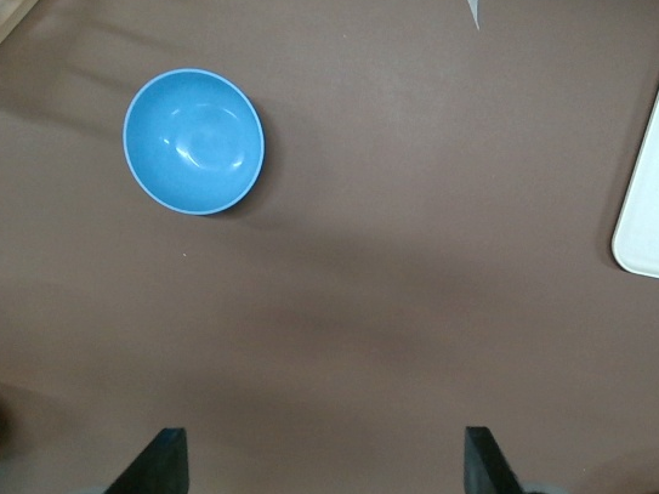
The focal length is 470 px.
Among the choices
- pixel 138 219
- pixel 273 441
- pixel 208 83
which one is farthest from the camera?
pixel 273 441

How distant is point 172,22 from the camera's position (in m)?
0.485

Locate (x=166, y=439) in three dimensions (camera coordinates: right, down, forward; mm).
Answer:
(-48, 57, 140)

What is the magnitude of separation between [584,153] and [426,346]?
266 mm

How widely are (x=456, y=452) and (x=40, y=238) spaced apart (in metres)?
0.538

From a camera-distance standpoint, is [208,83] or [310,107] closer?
[208,83]

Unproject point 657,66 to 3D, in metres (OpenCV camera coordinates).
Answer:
(0.327, -0.181, 0.451)

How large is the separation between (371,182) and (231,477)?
1.306 feet

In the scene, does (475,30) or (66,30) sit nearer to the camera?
(475,30)

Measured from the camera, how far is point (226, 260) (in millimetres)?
527

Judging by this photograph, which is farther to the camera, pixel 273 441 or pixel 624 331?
pixel 273 441

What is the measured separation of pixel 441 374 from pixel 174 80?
16.36 inches

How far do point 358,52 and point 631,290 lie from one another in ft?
1.273

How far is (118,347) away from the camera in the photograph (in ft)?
1.832

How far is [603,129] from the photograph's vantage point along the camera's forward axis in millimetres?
467

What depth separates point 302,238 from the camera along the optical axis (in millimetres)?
515

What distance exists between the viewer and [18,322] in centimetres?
56.3

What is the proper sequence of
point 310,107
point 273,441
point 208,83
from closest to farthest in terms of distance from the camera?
1. point 208,83
2. point 310,107
3. point 273,441

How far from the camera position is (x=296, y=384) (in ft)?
1.796

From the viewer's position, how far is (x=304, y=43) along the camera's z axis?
1.568 ft

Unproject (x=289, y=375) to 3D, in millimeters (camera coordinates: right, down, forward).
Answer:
(-46, 150, 546)

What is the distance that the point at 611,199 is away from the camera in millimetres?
478
